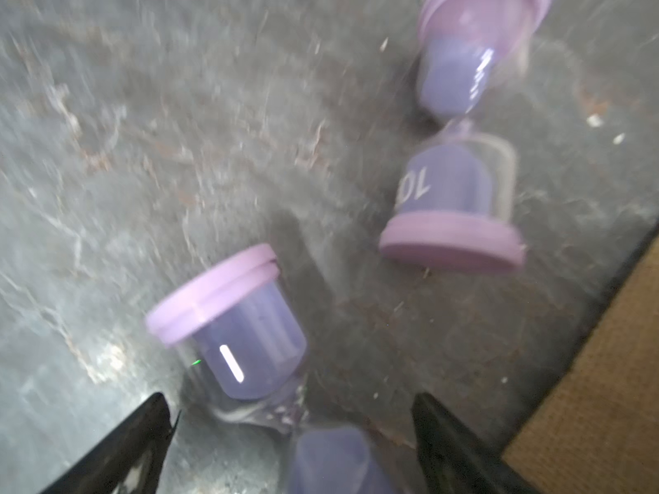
The canvas bag at pixel (620, 363), relative to the gripper: left side or right side? Reply in plain English.
Relative to the gripper, the canvas bag at pixel (620, 363) is on the right.
Tell me the distance from the viewpoint to the canvas bag at pixel (620, 363). A rough figure will do. Reply in plain English.
The scene depth at the canvas bag at pixel (620, 363) is 104 mm.
In the wrist cam view, is the canvas bag at pixel (620, 363) up or down from where the gripper points, and by how much? A rough figure will do. Reply in plain English.
The gripper-frame vertical offset from the gripper line to the canvas bag at pixel (620, 363) comes out to 5 mm up.
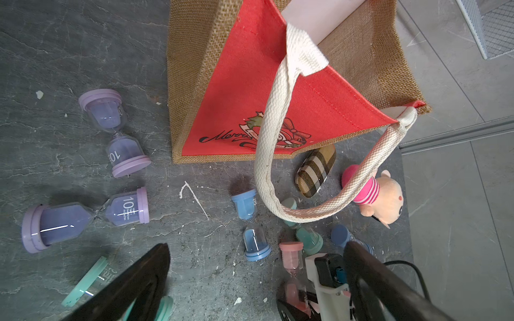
Tell me the distance from the viewpoint to the bag at pixel (250, 91). A rough figure will do. Reply in plain English.
The scene depth at the bag at pixel (250, 91) is 179 mm.
In the wrist cam view, is the bag at pixel (250, 91) up or down from where the gripper points, and by how much? A rough figure will do. Reply in plain English.
The gripper-frame vertical offset from the gripper line to the bag at pixel (250, 91) comes out to 58 mm up.
